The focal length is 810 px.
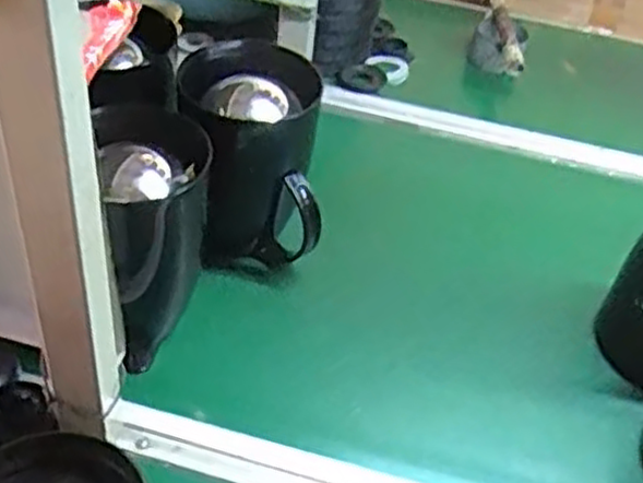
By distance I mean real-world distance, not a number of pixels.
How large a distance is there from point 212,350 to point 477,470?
25.5 centimetres

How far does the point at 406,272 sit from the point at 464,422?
171mm

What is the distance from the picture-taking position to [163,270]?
68.4 cm

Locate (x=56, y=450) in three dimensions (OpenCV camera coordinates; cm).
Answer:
(-17.6, 13.9, 53.5)

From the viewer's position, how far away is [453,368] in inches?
29.35

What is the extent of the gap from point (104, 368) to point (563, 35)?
91.2 centimetres

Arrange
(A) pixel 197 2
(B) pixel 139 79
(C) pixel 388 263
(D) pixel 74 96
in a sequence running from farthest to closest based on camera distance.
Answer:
1. (A) pixel 197 2
2. (C) pixel 388 263
3. (B) pixel 139 79
4. (D) pixel 74 96

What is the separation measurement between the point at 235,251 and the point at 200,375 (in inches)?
5.76

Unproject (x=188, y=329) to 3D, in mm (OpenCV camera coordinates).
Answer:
(-123, 81, 749)

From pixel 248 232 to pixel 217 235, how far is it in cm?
3.2

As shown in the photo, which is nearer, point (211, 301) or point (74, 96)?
point (74, 96)

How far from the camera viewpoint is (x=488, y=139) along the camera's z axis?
104.9 centimetres

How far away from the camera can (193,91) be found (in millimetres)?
747

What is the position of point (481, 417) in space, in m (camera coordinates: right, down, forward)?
(0.139, 0.153, 0.705)

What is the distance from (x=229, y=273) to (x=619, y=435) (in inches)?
15.06

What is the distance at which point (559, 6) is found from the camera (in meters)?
1.644

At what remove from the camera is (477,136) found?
105.3 cm

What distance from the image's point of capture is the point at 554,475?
66.4 centimetres

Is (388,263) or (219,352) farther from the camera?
(388,263)

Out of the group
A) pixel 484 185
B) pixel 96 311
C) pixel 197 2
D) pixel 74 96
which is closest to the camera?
pixel 74 96

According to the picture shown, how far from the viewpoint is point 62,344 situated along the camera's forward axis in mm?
557

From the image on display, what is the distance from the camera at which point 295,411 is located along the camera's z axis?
0.707 metres

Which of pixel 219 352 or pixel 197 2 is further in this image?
pixel 197 2
